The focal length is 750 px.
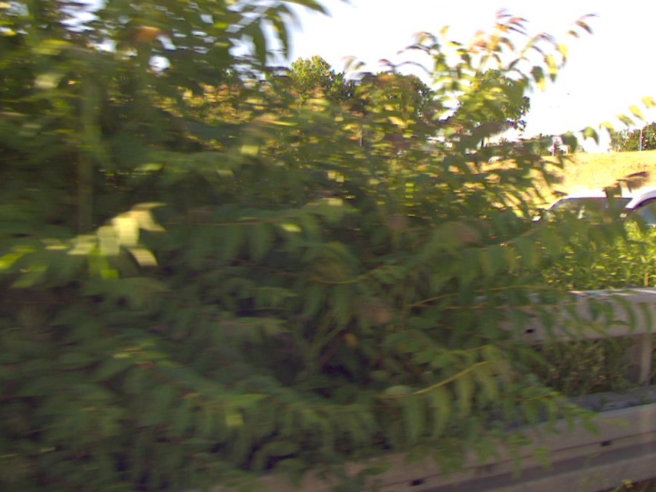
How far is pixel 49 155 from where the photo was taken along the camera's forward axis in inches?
70.1

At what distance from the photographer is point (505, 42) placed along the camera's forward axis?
8.55 feet

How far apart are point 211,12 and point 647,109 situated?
1.49 metres

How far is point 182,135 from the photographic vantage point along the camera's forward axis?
77.2 inches

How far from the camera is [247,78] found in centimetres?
216

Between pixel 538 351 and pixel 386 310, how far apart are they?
53cm

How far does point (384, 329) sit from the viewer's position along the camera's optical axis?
2428 millimetres

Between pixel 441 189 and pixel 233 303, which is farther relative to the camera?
pixel 441 189

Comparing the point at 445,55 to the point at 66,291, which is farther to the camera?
the point at 445,55

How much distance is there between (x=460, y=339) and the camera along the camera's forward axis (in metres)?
2.37

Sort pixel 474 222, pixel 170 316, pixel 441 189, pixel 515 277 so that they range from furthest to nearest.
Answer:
pixel 441 189 > pixel 515 277 > pixel 474 222 > pixel 170 316

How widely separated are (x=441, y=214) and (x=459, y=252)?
37 cm

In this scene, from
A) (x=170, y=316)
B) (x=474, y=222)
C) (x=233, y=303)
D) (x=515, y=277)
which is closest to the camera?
(x=170, y=316)

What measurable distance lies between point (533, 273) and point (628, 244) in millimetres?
306

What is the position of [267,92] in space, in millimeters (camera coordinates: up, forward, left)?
(456, 2307, 190)

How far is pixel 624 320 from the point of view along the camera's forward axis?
2.52 meters

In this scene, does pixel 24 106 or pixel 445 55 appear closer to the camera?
pixel 24 106

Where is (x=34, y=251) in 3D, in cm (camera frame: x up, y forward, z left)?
(-1, 165, 66)

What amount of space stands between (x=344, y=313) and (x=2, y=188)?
106 centimetres

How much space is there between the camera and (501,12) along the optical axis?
2.51m

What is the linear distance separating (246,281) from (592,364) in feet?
7.05

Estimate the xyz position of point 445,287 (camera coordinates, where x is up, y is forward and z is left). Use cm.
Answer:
(-12, 233, -35)

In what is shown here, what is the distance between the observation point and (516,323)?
2270mm
